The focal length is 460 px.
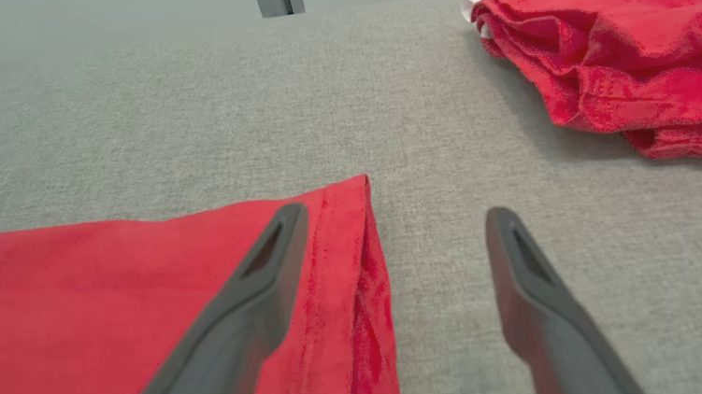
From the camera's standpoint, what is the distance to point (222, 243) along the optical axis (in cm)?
18.1

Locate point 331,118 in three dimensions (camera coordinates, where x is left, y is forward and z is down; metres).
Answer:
(0.010, 0.242, -0.042)

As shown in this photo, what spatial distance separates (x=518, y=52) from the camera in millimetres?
214

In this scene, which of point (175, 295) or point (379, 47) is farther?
point (379, 47)

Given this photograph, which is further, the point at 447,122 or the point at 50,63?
the point at 50,63

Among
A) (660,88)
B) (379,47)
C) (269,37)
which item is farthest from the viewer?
(269,37)

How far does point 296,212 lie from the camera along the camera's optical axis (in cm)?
10.3

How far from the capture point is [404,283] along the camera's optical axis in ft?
0.539

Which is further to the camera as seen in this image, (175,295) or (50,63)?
(50,63)

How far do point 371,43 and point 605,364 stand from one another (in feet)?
0.892

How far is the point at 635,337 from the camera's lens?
0.137 m

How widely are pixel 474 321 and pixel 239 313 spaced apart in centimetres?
9.5

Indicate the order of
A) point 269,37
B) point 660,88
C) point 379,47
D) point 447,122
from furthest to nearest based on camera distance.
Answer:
point 269,37 > point 379,47 > point 447,122 > point 660,88

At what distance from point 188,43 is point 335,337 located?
29.7 centimetres

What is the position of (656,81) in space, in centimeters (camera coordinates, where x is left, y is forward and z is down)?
(-12.3, 17.1, -4.7)

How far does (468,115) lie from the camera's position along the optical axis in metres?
0.225

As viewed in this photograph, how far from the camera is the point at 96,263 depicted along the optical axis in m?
0.185

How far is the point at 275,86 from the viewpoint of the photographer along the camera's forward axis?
0.276m

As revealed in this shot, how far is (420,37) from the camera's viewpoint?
0.981 ft

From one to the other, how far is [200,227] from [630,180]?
7.01 inches

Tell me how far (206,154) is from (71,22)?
0.599m

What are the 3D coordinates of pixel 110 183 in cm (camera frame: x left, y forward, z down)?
(11.4, 23.2, -0.7)

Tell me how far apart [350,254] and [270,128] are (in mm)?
107
